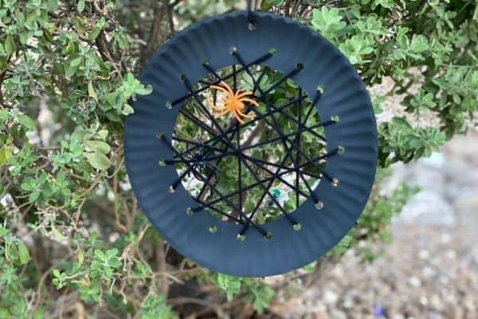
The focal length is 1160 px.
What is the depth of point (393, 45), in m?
1.06
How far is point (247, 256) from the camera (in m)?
1.04
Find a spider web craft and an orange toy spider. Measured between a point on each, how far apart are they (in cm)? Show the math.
Spider web craft: at (251, 145), depth ≈ 109.4 cm
Orange toy spider: at (233, 102), depth ≈ 99.5 cm
Difference across the image ≈ 3.9 cm
Depth difference = 109.4 - 99.5 = 9.9 cm
Total distance = sqrt(difference across the image^2 + depth difference^2) = sqrt(3.9^2 + 9.9^2) = 10.6 cm
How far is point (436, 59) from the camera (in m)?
1.10
